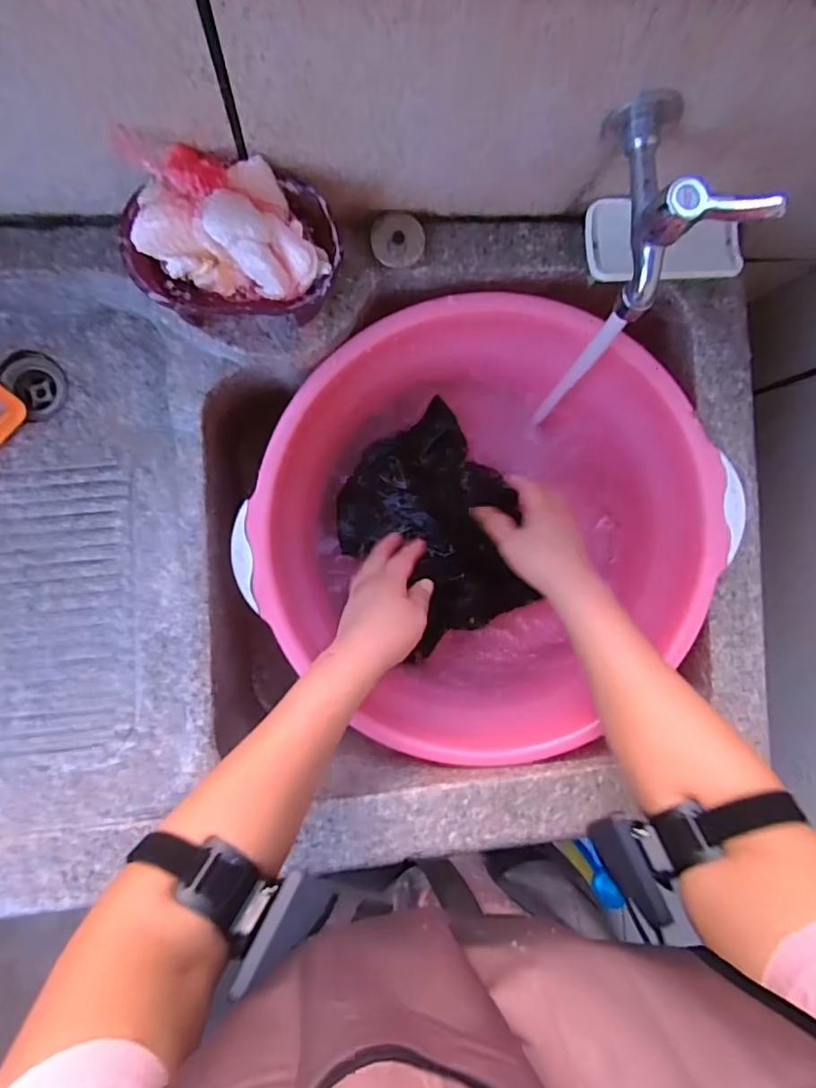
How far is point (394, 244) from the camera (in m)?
0.464
